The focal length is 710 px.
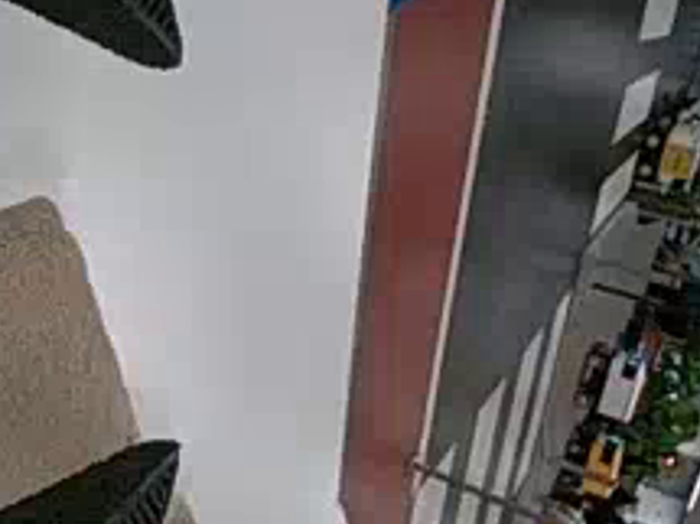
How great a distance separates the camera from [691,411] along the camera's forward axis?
29.258 ft

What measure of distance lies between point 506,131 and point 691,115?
661.7 centimetres

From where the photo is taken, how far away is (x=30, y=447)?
322 mm

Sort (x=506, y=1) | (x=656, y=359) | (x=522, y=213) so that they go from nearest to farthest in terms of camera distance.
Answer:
(x=506, y=1), (x=522, y=213), (x=656, y=359)

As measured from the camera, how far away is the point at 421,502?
156.92 inches

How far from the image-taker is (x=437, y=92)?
8.767 feet

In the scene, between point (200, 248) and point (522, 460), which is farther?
point (522, 460)

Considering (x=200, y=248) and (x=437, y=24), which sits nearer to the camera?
(x=200, y=248)

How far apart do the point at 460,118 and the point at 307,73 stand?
8.343ft

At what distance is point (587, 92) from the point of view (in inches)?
178.26

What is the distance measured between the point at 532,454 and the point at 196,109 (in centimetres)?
655.3

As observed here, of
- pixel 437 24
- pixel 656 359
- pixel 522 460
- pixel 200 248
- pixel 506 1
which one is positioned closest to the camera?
pixel 200 248

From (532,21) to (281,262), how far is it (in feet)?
10.261

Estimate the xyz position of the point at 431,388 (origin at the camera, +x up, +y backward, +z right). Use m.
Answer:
(-0.633, -3.508, 0.415)

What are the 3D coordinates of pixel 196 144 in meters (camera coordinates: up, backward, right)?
(0.061, -0.381, -0.077)

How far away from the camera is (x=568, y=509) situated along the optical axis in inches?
321.32

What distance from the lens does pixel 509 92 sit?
10.706 feet

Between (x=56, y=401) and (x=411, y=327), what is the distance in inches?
112.98

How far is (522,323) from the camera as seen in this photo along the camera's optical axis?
4724 mm

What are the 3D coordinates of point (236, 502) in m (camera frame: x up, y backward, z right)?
(-0.172, -0.523, -0.078)

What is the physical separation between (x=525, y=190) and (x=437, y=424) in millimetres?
1390

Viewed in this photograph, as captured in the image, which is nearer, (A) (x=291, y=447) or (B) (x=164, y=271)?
(B) (x=164, y=271)

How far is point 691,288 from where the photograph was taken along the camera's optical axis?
29.246 ft
